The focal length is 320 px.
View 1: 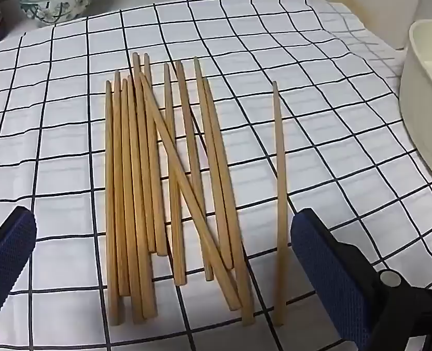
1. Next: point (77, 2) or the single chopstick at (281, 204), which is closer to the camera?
The single chopstick at (281, 204).
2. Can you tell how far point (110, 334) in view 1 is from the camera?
6.5 inches.
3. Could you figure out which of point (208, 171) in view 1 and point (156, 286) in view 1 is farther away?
Point (208, 171) in view 1.
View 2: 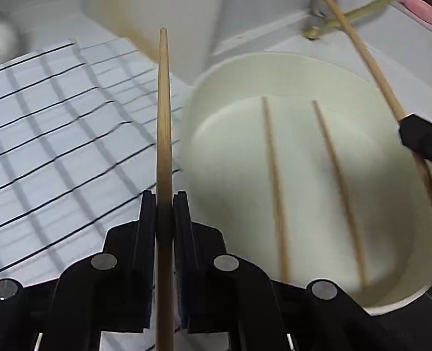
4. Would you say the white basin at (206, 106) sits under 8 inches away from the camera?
No.
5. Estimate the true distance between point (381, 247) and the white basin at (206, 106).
9.0 inches.
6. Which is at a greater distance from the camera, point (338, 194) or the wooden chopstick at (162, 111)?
Point (338, 194).
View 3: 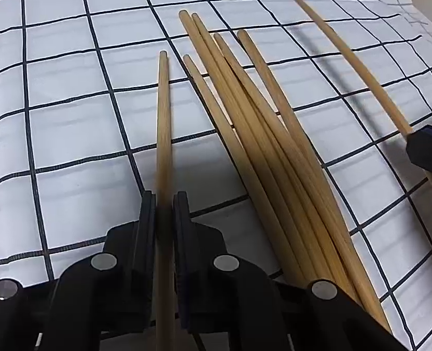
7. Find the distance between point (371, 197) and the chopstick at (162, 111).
4.9 inches.
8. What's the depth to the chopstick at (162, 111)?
6.3 inches.
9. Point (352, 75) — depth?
8.4 inches.
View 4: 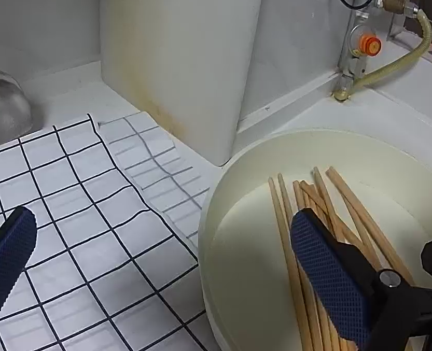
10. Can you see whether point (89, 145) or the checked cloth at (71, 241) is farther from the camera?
Point (89, 145).
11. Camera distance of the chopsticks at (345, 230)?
11.9 inches.
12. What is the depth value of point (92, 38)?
17.5 inches.
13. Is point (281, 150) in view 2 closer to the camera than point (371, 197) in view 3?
No.
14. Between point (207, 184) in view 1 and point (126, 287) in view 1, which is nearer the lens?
Point (126, 287) in view 1.
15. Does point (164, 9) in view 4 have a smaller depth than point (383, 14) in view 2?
Yes.
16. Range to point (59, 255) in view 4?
10.4 inches.
